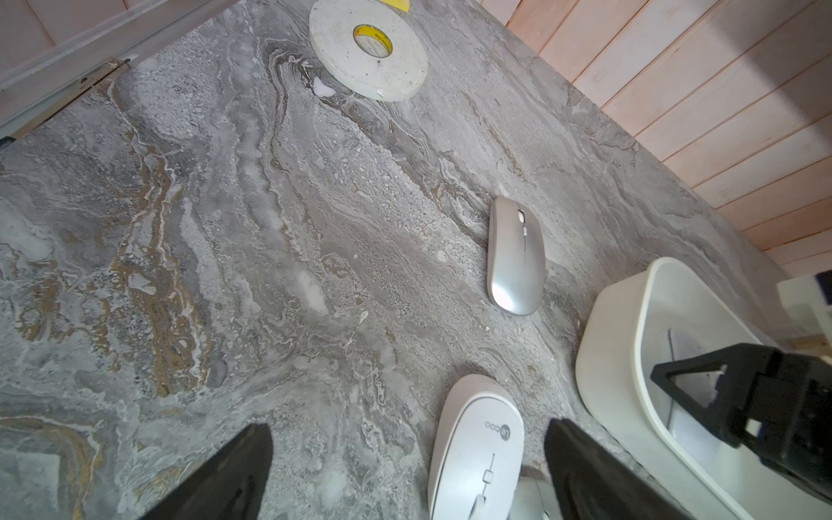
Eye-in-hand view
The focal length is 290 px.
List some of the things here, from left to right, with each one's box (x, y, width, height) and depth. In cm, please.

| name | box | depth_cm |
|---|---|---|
| white tape roll | [309, 0, 119, 101] | 29.8 |
| white computer mouse | [428, 375, 96, 145] | 18.1 |
| silver computer mouse | [487, 197, 59, 118] | 24.9 |
| white plastic bin | [576, 257, 256, 263] | 22.5 |

